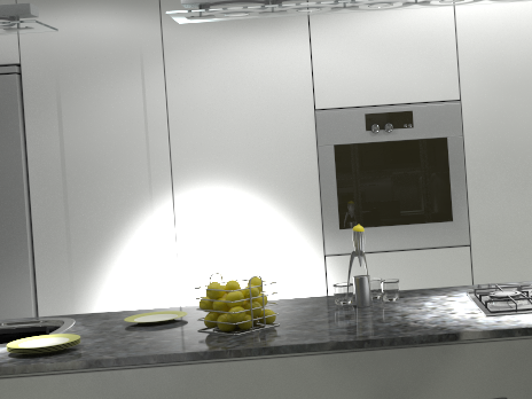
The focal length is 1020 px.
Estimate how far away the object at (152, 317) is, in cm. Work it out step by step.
Edges: (125, 322), (185, 314)
True span ≈ 21.2 cm
Apparent span = √((185 − 125)² + (322 − 314)²) = 61 px
Distance from the camera = focal length × true span / apparent span = 1020 × 21.2 / 61 = 354.5 cm
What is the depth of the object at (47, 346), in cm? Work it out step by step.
Edges: (7, 351), (79, 339)
True span ≈ 22.6 cm
Apparent span = √((79 − 7)² + (351 − 339)²) = 73 px
Distance from the camera = focal length × true span / apparent span = 1020 × 22.6 / 73 = 315.8 cm
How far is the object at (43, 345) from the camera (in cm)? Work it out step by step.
Edges: (7, 349), (80, 338)
True span ≈ 22.5 cm
Apparent span = √((80 − 7)² + (349 − 338)²) = 74 px
Distance from the camera = focal length × true span / apparent span = 1020 × 22.5 / 74 = 310.1 cm
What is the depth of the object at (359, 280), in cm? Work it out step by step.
Edges: (359, 224), (358, 307)
True span ≈ 28.9 cm
Apparent span = √((359 − 358)² + (307 − 224)²) = 83 px
Distance from the camera = focal length × true span / apparent span = 1020 × 28.9 / 83 = 355.2 cm
